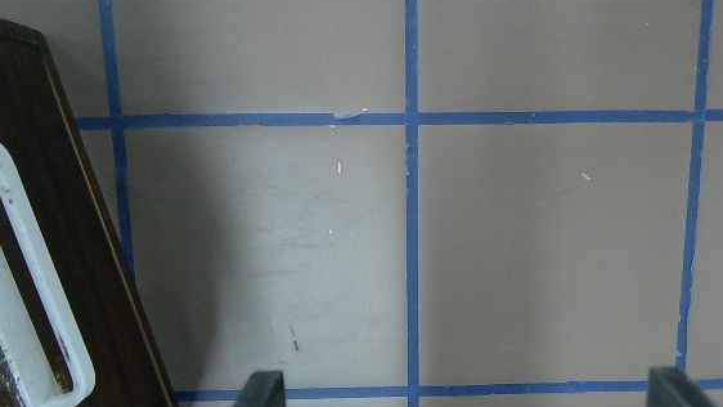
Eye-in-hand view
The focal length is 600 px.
<question>Give me the fingertip distance to the white handle. (in centimeters) Return JSON.</question>
<answer>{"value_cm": 30.7}</answer>
